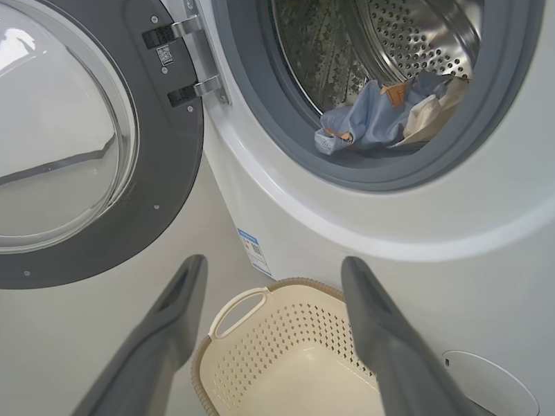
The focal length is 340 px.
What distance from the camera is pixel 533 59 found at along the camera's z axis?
0.676 feet

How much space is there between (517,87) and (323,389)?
1.449 feet

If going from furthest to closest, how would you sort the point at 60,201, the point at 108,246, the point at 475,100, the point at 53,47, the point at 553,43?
the point at 108,246 > the point at 60,201 > the point at 53,47 > the point at 475,100 > the point at 553,43

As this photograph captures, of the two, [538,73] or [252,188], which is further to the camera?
[252,188]

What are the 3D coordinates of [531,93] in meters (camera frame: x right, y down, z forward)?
(0.160, -0.073, 0.217)

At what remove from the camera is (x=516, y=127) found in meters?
0.234

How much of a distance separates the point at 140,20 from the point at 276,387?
52.5 centimetres

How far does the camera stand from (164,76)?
1.331 feet

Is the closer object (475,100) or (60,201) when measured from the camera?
(475,100)

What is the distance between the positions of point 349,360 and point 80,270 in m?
0.403

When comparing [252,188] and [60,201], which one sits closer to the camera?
[60,201]

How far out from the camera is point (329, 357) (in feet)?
1.706

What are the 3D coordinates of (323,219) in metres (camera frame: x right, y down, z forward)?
(0.058, 0.015, 0.450)

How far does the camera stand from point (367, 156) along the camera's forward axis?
1.233 feet

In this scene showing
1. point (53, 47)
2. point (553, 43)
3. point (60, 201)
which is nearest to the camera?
point (553, 43)

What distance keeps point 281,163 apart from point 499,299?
0.928 feet

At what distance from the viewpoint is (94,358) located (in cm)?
61.6

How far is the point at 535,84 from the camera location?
0.697 feet

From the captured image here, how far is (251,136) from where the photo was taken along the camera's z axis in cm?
47.1

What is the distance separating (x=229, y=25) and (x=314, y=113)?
0.145 metres

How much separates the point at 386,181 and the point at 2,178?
0.415 m

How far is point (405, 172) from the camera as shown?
321mm

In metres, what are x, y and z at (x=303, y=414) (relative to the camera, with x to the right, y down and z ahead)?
(0.034, 0.285, 0.464)
